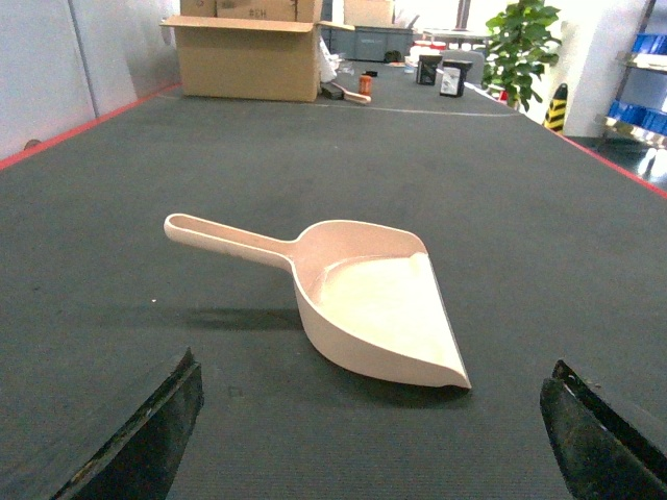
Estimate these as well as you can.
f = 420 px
**Question:** Farther one, the spot at pixel (70,213) or the spot at pixel (641,288)?
**Answer:** The more distant is the spot at pixel (70,213).

**Question:** What depth does the camera see the spot at pixel (218,304) at (cm)? A rough figure will do.
**Answer:** Roughly 45 cm.

**Question:** Does the camera see the spot at pixel (514,114) at a greater distance than the spot at pixel (619,428)? Answer yes or no.
**Answer:** Yes.

**Question:** What distance separates the spot at pixel (437,129) from the camera (cm)? A rough figure will do.
**Answer:** 121 cm, roughly.

**Question:** The spot at pixel (460,405) — depth (cm)? A rough figure will do.
**Answer:** Estimated at 35 cm.

**Question:** Using depth, how far is the spot at pixel (437,129) from the spot at pixel (70,213) (cm)? A rough figure will do.
**Answer:** Roughly 95 cm.

